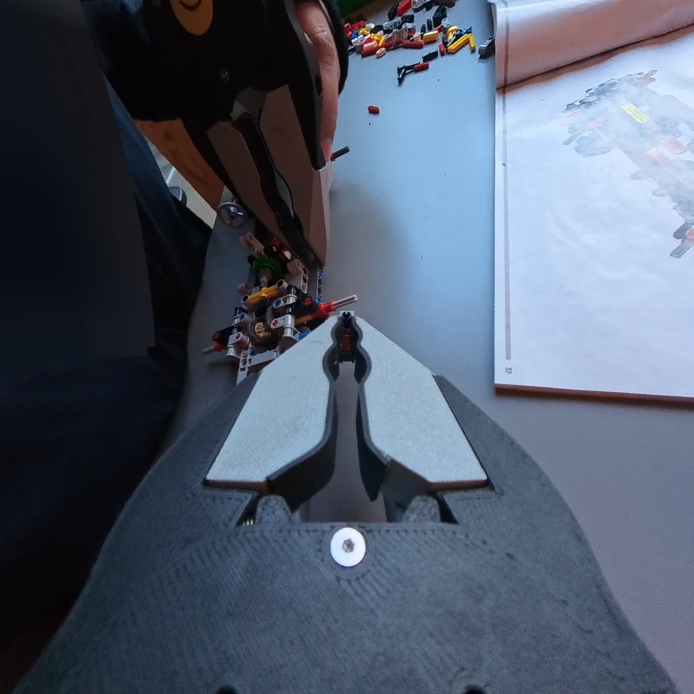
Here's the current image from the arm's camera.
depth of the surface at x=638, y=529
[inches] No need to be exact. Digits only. 4
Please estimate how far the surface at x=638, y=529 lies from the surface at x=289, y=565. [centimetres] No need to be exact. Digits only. 13
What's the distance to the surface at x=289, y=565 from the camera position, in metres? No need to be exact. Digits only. 0.05
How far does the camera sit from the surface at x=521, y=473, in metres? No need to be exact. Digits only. 0.07
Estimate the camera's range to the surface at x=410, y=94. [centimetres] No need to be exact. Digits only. 30
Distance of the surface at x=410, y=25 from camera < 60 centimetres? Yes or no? yes
